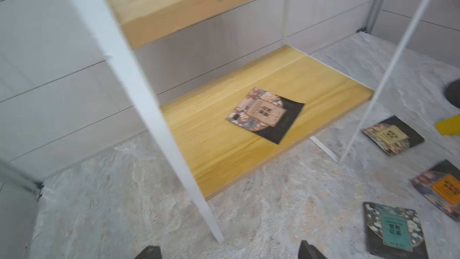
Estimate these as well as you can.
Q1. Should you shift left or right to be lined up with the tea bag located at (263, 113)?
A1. right

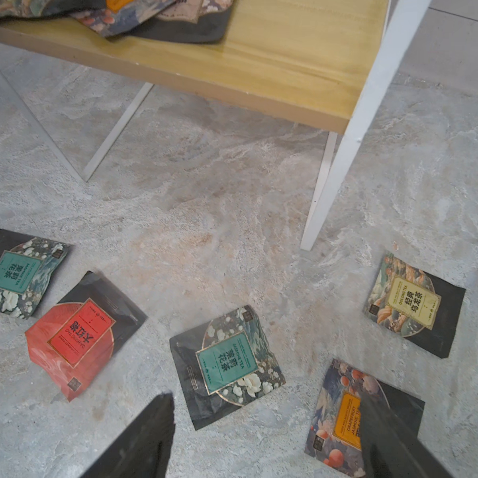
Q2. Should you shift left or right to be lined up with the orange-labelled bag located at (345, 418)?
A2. right

